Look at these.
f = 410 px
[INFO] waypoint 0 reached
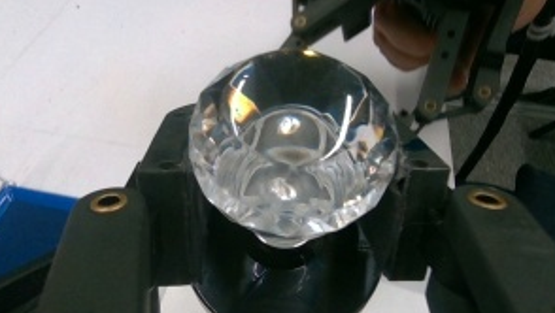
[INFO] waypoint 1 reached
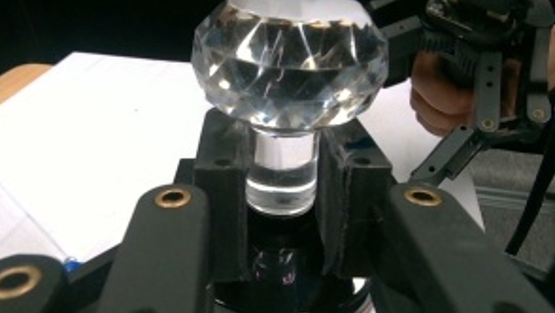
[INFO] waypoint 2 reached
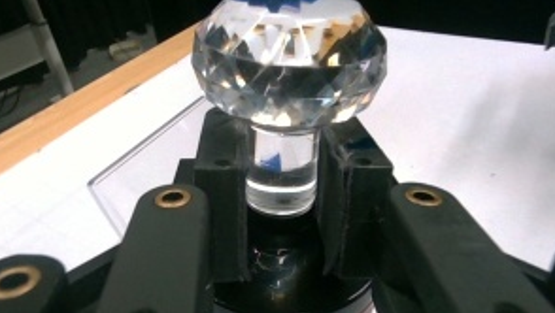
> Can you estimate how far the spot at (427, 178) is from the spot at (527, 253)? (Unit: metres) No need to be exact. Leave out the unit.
0.08
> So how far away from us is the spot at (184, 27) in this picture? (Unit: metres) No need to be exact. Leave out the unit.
1.48
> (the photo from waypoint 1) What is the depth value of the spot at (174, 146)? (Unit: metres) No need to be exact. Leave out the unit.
0.38
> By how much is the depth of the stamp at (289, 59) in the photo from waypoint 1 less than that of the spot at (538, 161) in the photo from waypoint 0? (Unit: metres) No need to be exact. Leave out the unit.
1.13
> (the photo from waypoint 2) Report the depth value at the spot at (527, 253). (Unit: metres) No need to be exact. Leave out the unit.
0.26
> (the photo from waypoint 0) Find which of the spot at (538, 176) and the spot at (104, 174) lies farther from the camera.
spot at (538, 176)
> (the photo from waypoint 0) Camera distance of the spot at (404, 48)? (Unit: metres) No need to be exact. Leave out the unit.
0.24
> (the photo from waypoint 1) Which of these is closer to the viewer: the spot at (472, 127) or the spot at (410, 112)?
spot at (472, 127)
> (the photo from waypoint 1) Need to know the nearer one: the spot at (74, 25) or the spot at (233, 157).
spot at (233, 157)
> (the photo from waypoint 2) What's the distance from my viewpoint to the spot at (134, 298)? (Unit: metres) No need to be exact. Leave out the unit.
0.05
